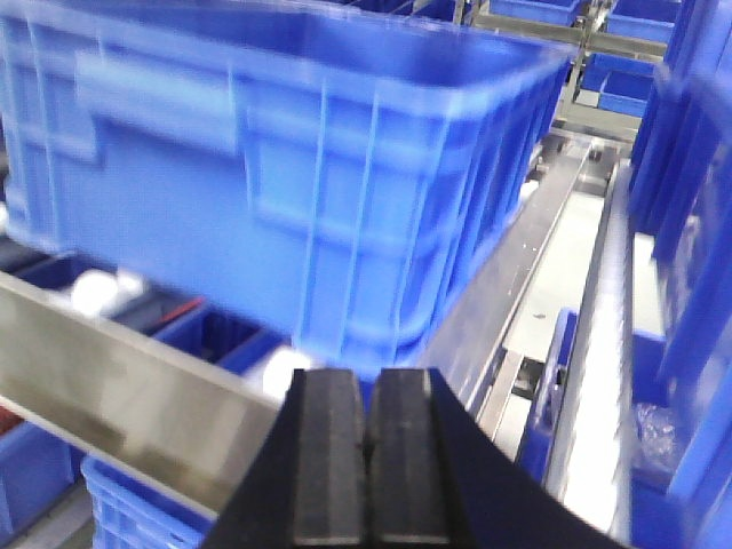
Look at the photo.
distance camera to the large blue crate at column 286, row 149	28.9 cm
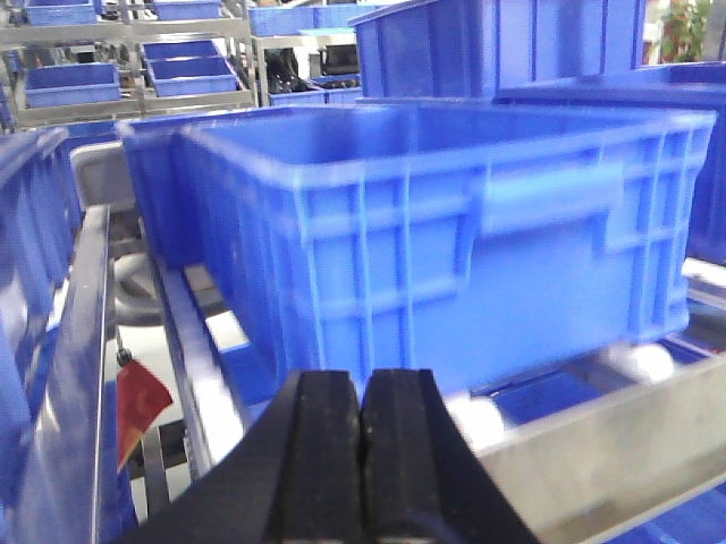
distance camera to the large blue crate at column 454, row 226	32.0 cm
